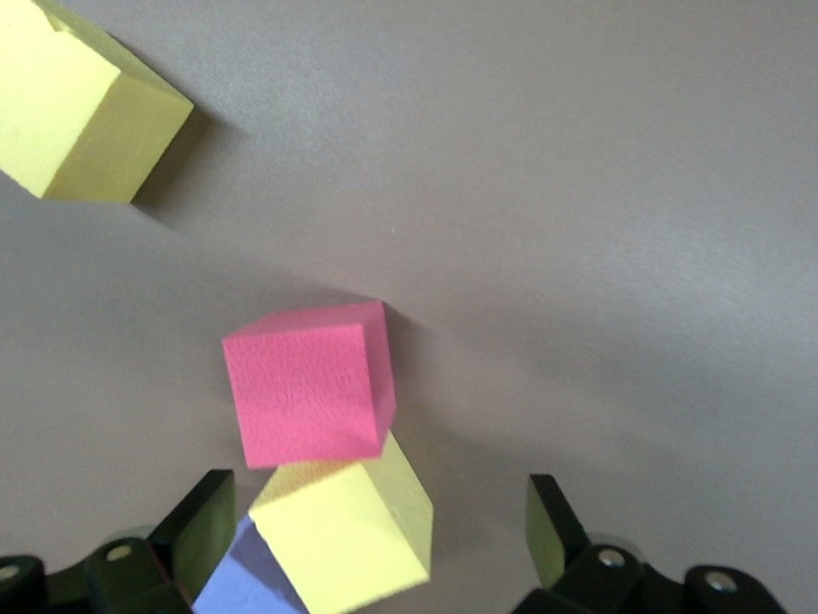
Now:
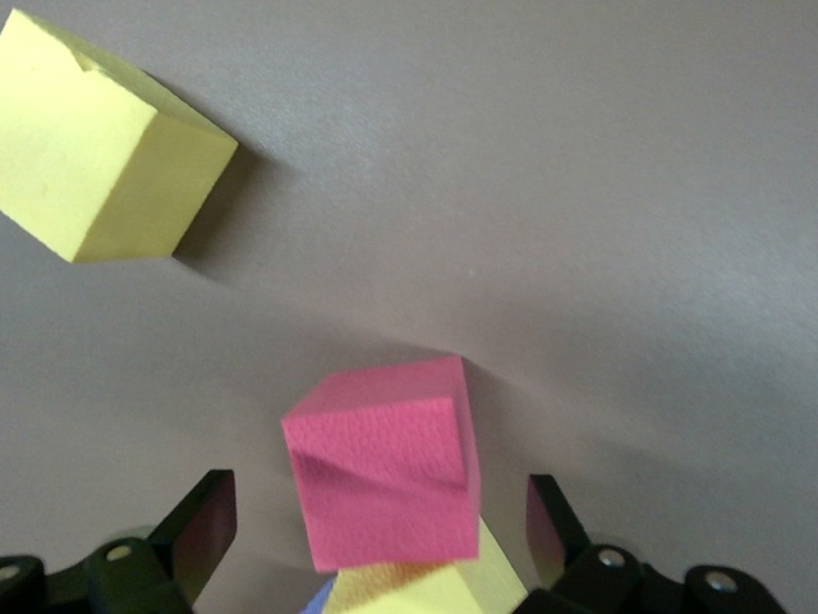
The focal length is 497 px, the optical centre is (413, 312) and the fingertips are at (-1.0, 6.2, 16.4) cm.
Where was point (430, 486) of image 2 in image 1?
[342, 397]
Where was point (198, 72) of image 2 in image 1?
[159, 38]
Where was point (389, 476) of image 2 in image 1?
[309, 388]
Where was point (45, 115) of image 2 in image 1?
[18, 67]
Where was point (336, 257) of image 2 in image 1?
[278, 211]
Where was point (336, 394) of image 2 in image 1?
[271, 324]
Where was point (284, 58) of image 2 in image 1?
[237, 32]
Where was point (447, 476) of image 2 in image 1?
[356, 388]
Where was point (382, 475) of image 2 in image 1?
[304, 387]
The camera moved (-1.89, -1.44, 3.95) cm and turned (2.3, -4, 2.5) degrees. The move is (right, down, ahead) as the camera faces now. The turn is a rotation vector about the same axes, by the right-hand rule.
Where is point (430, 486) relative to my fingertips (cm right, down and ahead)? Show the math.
Same point in image 1: (342, 397)
Lens distortion: small
With the camera's turn undone = (342, 397) rotated by (-2.3, 4, -2.5) degrees = (381, 419)
Parallax in y = 419 - 486 = -67 px
Pixels from centre = 419 - 312 = 107 px
Depth = (focal length * move down - pixels from centre * move ahead) / parallax = (497 * (-1.44) - 107 * 3.95) / (-67) = (-715.68 - 422.65) / (-67) = -1138.33 / (-67) = 17.0 cm
Right of the camera = (x - centre x) * depth / focal length = (430 - 413) * 17.0 / 497 = 0.6 cm
Down from the camera = (y - centre y) * depth / focal length = (486 - 312) * 17.0 / 497 = 6.0 cm
Offset = (right, down, depth) - fingertips = (0.6, 6.0, 17.0) - (-1.0, 6.2, 16.4) = (1.6, -0.2, 0.6) cm
Would closing now pinch that exact spot? maybe
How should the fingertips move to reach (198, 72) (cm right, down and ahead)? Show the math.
Same point in image 1: (159, 38)
Lens distortion: small, but the parallax is too slight for a reliable depth
Depth by eye ~ 21.6 cm
Right of the camera ~ -9.4 cm
Down from the camera ~ -10.6 cm
Offset = (right, down, depth) - fingertips = (-9.4, -10.6, 21.6) - (-1.0, 6.2, 16.4) = (-8.4, -16.8, 5.2) cm
Would closing now pinch that exact spot? no
